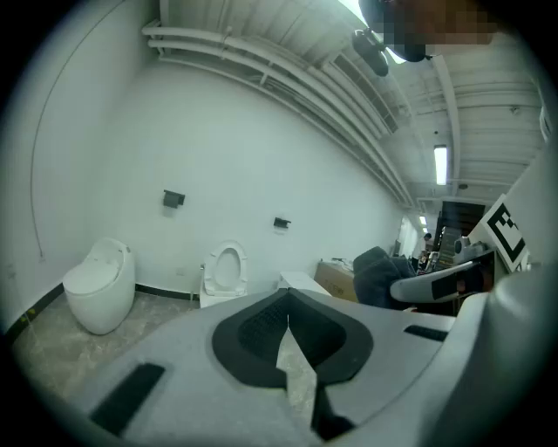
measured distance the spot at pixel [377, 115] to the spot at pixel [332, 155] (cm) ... 85.6
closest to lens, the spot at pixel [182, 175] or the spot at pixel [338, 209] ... spot at pixel [182, 175]
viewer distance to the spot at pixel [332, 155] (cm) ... 182.8
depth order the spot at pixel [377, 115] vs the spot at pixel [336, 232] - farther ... spot at pixel [336, 232]
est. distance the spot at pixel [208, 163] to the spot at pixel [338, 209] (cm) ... 186.7
